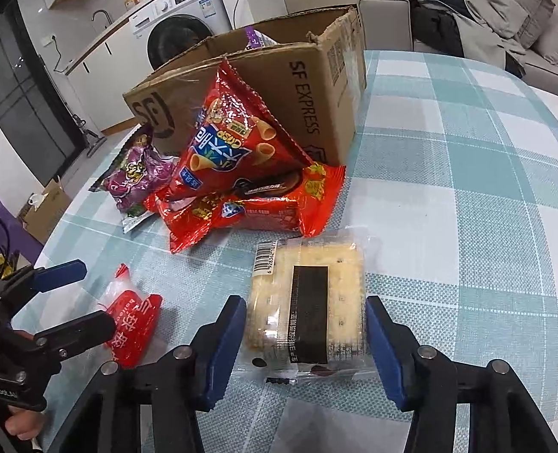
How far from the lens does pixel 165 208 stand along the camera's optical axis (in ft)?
0.685

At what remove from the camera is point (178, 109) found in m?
0.216

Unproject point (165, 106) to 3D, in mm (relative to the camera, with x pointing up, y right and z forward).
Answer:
(116, -112, 217)

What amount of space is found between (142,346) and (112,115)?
2915 mm

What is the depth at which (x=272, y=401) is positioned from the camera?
123 mm

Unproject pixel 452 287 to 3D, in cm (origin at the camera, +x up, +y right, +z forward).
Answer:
(-3.7, 10.5, 13.1)

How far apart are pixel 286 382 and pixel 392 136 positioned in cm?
23.1

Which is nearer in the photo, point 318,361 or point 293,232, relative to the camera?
point 318,361

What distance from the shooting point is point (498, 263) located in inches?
5.01

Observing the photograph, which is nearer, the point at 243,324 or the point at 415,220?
the point at 243,324

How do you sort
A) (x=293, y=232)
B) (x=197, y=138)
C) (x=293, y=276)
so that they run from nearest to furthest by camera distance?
(x=293, y=276)
(x=197, y=138)
(x=293, y=232)

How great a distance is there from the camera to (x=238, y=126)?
0.521ft

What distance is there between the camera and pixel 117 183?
9.41 inches

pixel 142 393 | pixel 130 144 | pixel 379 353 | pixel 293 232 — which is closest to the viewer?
pixel 142 393

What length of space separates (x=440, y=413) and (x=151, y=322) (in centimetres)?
17.8

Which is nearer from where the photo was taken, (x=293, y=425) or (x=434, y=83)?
(x=293, y=425)

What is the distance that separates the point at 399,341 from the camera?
0.252ft

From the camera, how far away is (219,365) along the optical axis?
0.078 meters

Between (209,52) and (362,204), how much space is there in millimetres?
326

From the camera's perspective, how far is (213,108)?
0.516 feet

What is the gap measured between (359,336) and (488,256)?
11.4cm

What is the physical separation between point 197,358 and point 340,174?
0.543 ft

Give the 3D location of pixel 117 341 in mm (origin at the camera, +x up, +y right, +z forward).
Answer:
(-79, -118, 148)
